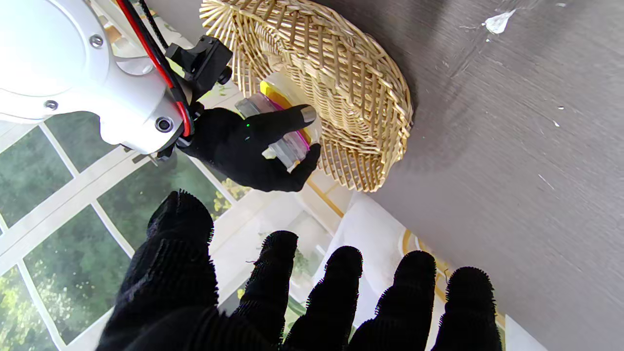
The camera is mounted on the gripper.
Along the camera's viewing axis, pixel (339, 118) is thirty-seven centimetres out.
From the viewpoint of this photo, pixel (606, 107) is fifteen centimetres away.
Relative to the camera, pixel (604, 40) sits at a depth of thirteen centimetres.
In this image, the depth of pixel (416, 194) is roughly thirty-eight centimetres.
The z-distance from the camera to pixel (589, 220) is twenty-one centimetres.
